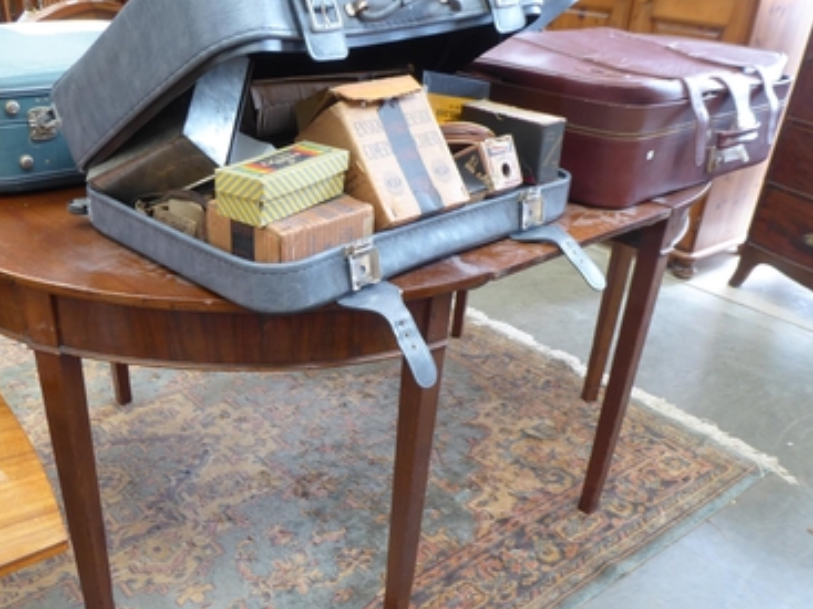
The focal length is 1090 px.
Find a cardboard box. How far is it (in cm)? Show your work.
Pixel: (293, 231)
Opposite edges: (211, 242), (371, 220)
Span in the image = sqrt((371 - 211)^2 + (242 - 220)^2) = 162 px
True span: about 20.9 cm
Depth = focal length * true span / span in the image = 1090 * 20.9 / 162 = 140.6 cm
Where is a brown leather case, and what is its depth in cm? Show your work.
Pixel: (643, 107)
Opposite edges: (470, 74), (778, 125)
Span in the image = sqrt((778 - 470)^2 + (125 - 74)^2) = 312 px
True span: about 53.5 cm
Depth = focal length * true span / span in the image = 1090 * 53.5 / 312 = 186.9 cm
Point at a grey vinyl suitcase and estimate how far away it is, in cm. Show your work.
Pixel: (200, 120)
Opposite edges: (58, 116), (568, 178)
Span in the image = sqrt((568 - 58)^2 + (178 - 116)^2) = 514 px
True span: about 69.0 cm
Depth = focal length * true span / span in the image = 1090 * 69.0 / 514 = 146.3 cm
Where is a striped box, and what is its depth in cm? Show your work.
Pixel: (280, 182)
Opposite edges: (215, 202), (348, 162)
Span in the image = sqrt((348 - 215)^2 + (202 - 162)^2) = 139 px
True span: about 17.8 cm
Depth = focal length * true span / span in the image = 1090 * 17.8 / 139 = 139.6 cm
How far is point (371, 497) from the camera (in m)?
2.416
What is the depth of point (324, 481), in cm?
246.1
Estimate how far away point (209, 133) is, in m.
1.457
